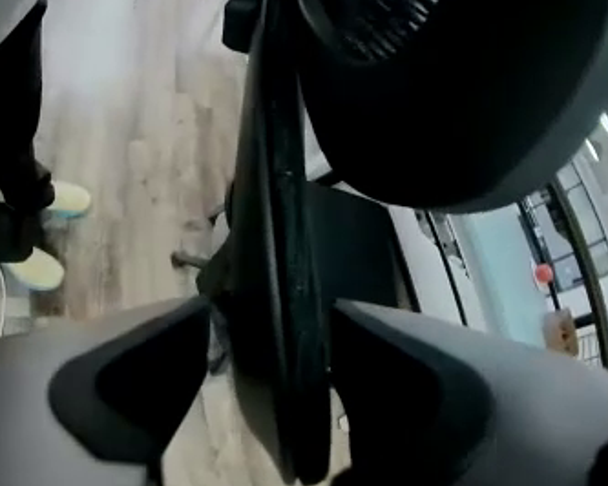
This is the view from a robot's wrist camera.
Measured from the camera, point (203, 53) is 127.7 centimetres away.
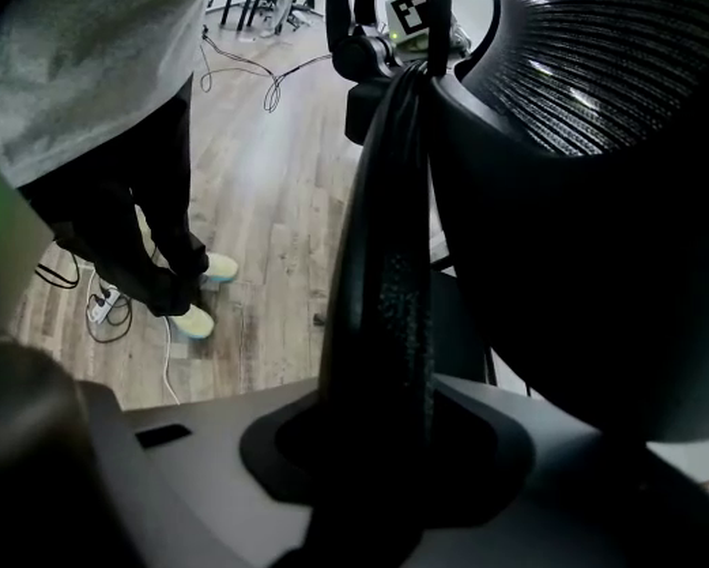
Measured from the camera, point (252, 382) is 78.5 centimetres away.
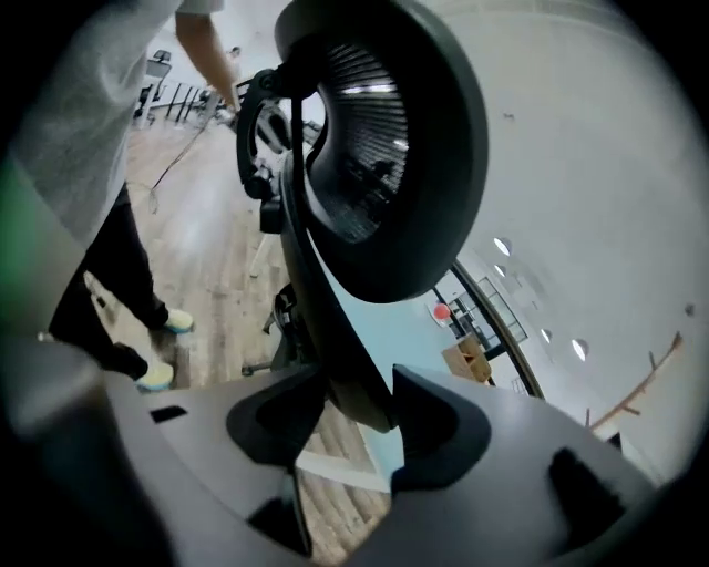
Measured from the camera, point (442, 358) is 59.5 centimetres away.
